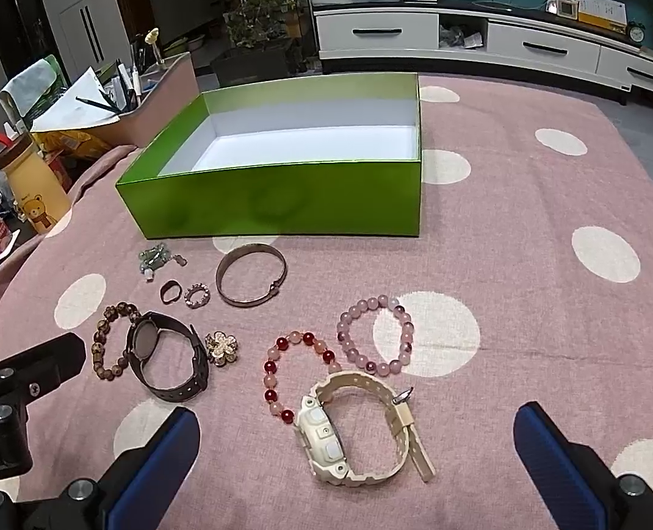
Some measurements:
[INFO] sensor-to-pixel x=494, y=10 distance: 137.7 cm
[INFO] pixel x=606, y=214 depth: 30.0 cm
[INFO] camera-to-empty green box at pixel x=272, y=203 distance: 30.6 cm
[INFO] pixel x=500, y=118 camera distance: 44.5 cm
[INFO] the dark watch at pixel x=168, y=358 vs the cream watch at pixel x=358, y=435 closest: The cream watch
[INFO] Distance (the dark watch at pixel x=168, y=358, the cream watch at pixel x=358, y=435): 15.5 cm
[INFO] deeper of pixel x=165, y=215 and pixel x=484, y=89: Pixel x=484, y=89
